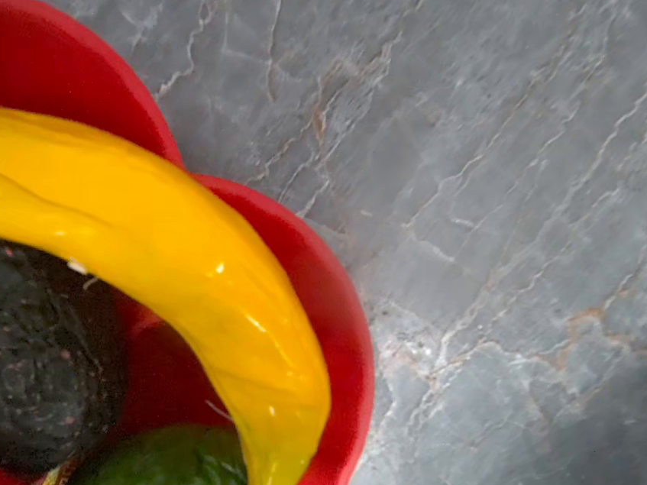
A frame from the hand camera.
> Quick one: the spot at pixel [446, 238] or the spot at pixel [363, 373], which is farther out from the camera?
spot at pixel [446, 238]
> Find the depth of the spot at pixel [507, 250]. Report lengths in mm. Roughly is fine.
195
> between the spot at pixel [43, 346] and the spot at pixel [467, 135] which is further from camera
spot at pixel [467, 135]
> the depth at the spot at pixel [112, 375] (mm)? Roughly is fine.
133
> Check whether the distance from the camera to the spot at pixel [220, 300] is below 200 mm.
Yes.
> The spot at pixel [112, 375] and the spot at pixel [467, 135]: distance (mm)? Roughly is fine.
139
